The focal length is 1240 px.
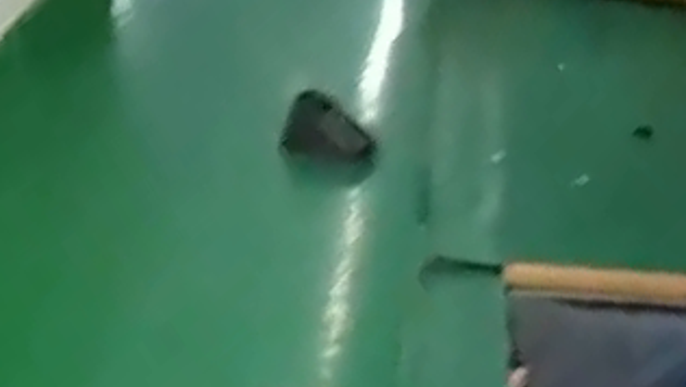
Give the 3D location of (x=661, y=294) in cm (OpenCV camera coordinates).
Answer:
(19.0, 6.1, 75.5)

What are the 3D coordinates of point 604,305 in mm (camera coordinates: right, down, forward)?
(159, 69, 766)

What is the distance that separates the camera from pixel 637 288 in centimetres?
75.5

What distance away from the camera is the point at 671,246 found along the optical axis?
50.66 inches

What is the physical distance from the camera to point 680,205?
4.091 ft

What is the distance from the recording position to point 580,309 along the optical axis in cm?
76.8

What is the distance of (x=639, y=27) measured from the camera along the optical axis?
121.6 centimetres

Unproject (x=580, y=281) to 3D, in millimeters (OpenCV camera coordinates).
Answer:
(143, 54, 759)

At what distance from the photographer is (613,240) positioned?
52.15 inches

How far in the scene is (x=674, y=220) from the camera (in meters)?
1.266

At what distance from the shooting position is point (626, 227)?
1.306 meters

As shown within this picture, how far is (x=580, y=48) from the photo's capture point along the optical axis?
50.02 inches
